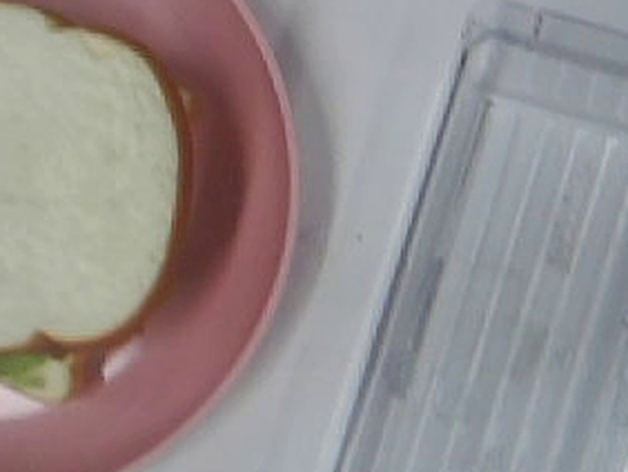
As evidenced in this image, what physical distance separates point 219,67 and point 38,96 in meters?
0.06

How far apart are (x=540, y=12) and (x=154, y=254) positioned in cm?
15.7

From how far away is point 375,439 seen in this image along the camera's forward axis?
1.197 feet

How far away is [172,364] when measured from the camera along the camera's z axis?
36.0cm

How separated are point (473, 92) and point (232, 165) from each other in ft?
0.28

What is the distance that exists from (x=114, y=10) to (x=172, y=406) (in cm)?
12.9

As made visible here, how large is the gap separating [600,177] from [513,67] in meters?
0.05

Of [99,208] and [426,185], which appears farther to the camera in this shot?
[426,185]

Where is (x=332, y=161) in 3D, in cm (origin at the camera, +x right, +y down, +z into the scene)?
(0.6, -2.5, 37.3)

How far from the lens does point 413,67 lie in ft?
1.23

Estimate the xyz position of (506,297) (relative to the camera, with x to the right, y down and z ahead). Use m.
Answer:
(0.064, 0.020, 0.369)

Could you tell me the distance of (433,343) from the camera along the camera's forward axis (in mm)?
367

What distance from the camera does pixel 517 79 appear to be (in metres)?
0.38

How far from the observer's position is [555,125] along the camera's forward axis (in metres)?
0.37

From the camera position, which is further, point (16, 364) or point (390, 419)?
point (390, 419)

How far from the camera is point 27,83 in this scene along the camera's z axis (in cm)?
32.0

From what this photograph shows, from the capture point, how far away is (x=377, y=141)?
14.71 inches

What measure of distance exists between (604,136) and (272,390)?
0.459 ft

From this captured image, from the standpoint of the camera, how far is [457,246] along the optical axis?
370 mm

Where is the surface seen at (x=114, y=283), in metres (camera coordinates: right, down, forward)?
(-0.056, 0.014, 0.316)

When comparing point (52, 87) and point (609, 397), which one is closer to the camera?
point (52, 87)
